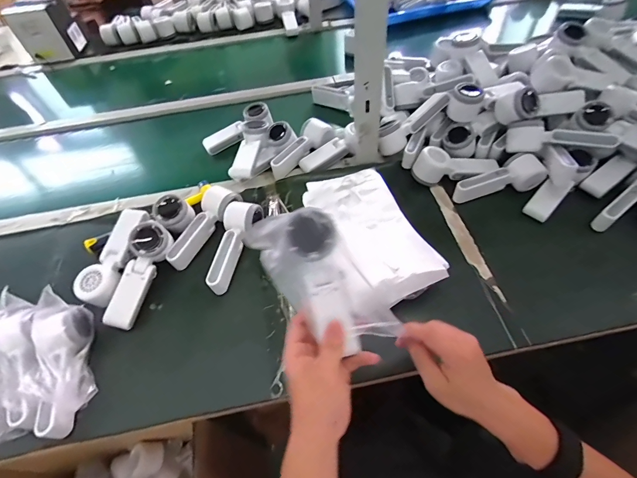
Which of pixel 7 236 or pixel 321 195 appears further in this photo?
pixel 7 236

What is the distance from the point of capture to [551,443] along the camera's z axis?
339 mm

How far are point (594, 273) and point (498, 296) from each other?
0.577 feet

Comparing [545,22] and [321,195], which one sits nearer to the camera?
[321,195]

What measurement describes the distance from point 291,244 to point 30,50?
1222mm

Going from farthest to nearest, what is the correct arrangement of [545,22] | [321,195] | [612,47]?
[545,22] → [612,47] → [321,195]

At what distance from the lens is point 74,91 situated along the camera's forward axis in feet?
3.666

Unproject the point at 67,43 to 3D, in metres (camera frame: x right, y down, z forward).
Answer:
(-0.774, -0.605, 1.050)

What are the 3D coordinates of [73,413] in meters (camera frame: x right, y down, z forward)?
(-0.321, 0.229, 0.443)

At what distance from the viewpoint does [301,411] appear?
13.49 inches

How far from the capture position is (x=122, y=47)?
1.106 metres

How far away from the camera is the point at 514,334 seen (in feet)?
1.578

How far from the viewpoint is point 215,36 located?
3.666 feet

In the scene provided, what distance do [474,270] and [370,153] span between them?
0.301 metres

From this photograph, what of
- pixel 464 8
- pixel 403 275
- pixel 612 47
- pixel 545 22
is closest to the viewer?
pixel 403 275

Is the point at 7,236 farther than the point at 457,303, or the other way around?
the point at 7,236

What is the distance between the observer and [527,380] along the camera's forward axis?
69.0 centimetres

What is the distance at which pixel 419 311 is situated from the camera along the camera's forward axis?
0.543 metres

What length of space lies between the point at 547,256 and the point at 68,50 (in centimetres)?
141.0

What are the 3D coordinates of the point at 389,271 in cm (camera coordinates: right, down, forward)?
(10.6, 4.8, 49.6)

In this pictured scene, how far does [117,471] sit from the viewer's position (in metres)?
0.687

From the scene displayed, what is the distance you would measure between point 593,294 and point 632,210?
0.177 m

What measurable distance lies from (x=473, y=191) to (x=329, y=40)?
808mm
